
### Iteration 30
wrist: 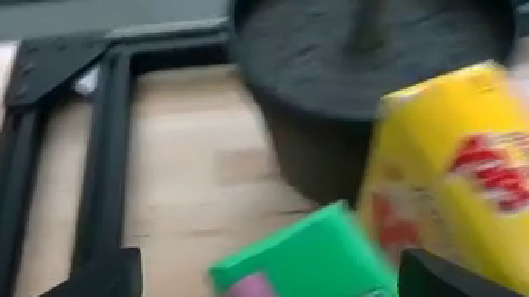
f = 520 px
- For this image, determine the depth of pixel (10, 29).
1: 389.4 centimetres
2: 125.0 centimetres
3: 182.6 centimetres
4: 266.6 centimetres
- 3: 182.6 centimetres
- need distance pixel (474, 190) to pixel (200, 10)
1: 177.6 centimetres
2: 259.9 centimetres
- 1: 177.6 centimetres
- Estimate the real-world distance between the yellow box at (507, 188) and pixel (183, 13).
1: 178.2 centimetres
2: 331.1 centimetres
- 1: 178.2 centimetres
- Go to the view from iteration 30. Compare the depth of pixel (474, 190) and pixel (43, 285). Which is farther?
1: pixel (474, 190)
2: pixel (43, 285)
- 2: pixel (43, 285)
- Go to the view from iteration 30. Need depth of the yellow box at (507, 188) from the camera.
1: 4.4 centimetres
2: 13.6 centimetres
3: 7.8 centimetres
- 2: 13.6 centimetres

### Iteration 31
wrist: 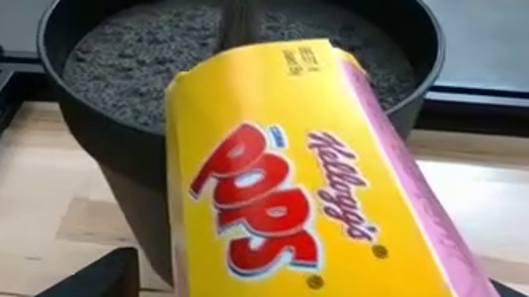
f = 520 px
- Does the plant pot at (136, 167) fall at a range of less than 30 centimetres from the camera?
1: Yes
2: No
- 1: Yes
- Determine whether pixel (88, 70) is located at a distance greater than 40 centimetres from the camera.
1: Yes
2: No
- 2: No
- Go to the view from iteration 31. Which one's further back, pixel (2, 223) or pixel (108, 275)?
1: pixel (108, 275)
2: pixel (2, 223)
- 2: pixel (2, 223)
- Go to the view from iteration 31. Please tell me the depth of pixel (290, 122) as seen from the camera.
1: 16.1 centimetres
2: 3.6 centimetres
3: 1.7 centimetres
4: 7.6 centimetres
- 4: 7.6 centimetres
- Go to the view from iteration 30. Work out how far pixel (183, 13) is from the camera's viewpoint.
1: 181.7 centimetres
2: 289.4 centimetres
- 1: 181.7 centimetres
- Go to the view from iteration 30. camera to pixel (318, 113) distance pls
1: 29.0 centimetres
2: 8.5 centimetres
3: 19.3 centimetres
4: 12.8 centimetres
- 3: 19.3 centimetres
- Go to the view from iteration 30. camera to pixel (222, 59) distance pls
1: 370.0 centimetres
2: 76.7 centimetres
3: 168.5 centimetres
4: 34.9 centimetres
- 4: 34.9 centimetres
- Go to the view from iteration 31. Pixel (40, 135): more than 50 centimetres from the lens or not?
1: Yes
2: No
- 2: No
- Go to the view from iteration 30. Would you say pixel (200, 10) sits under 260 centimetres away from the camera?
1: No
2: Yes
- 2: Yes
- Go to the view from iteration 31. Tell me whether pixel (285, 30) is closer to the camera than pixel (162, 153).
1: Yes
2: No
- 2: No
